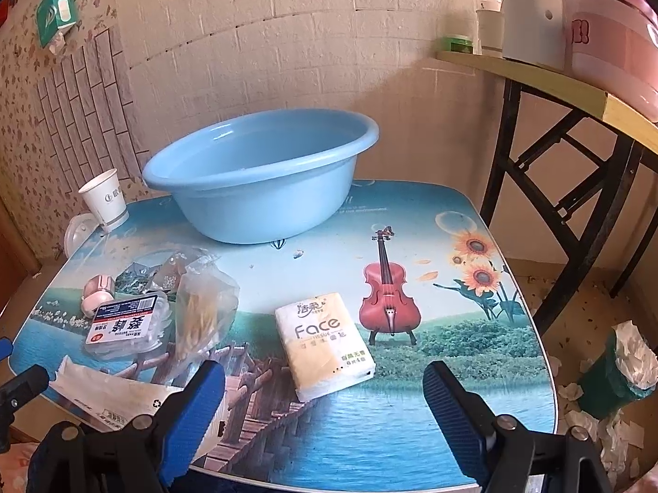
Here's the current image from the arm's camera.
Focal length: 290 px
Is the width of the tissue pack at [329, 359] smaller than 3 cm? Format: JSON
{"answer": false}
If someone slid the tissue pack at [329, 359] over to the light blue basin at [265, 175], would it travel up or down in the frame? Format: JSON
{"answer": "up"}
